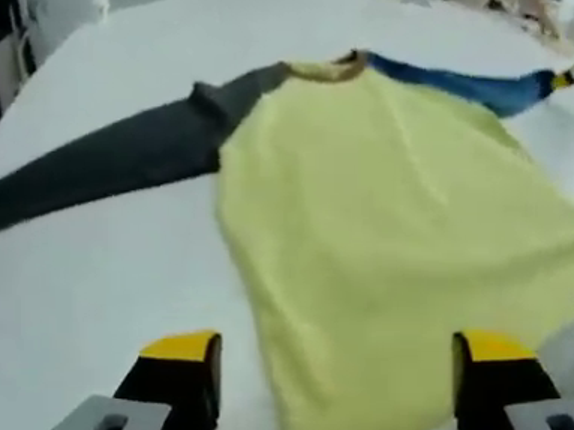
1. how far past the spot at pixel (x=249, y=415) is the spot at pixel (x=550, y=232), depth-wise
Give it in centimeters.
7.2 centimetres
2. The spot at pixel (x=460, y=226) or the spot at pixel (x=456, y=101), which one's closer?
The spot at pixel (x=460, y=226)
3. does the spot at pixel (x=98, y=158) sit further than 40 centimetres away from the lens
No
4. what depth is the spot at pixel (x=379, y=307) at
Give it in centimeters.
19.9 centimetres
5. Quick one: depth of the spot at pixel (x=189, y=9), in centimeters?
71.1 centimetres
6. Distance from the spot at pixel (x=249, y=415) to the spot at pixel (x=98, y=158), in centimeters?
28.6 centimetres
